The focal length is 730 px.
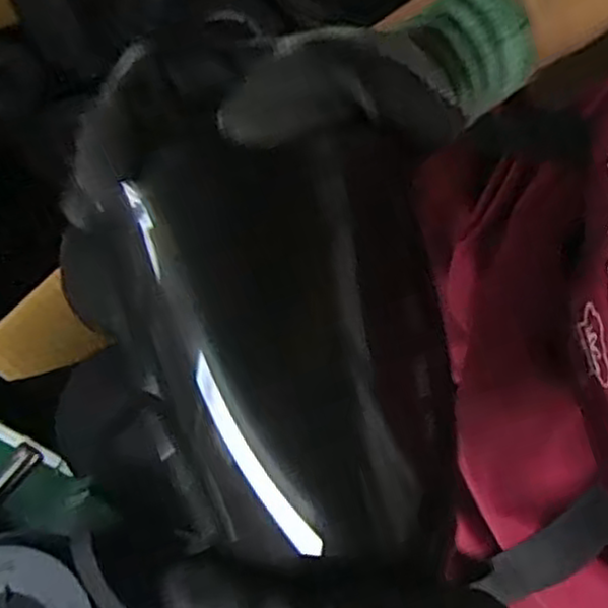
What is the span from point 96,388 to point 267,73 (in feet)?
1.162

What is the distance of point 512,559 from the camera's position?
42.5cm

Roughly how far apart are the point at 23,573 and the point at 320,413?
18.9 centimetres

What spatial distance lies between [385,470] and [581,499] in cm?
12.6

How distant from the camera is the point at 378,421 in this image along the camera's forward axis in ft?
1.190

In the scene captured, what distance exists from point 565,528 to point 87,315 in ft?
1.179

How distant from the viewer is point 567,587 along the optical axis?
408 millimetres

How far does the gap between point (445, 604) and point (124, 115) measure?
209mm

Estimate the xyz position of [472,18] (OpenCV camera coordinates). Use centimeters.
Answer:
(6.9, -11.4, 30.5)

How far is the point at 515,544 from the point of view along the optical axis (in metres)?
0.420

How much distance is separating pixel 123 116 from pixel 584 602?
0.358m

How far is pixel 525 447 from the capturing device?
415 millimetres

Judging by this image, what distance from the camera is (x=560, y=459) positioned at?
0.403 metres

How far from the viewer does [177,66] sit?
0.916ft

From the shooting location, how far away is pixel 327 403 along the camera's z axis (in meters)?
0.365

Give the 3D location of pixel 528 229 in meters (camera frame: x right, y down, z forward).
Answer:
(0.144, -0.046, 0.466)

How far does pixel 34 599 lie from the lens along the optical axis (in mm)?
398

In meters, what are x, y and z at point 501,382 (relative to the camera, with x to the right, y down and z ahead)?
(0.118, 0.047, 0.426)
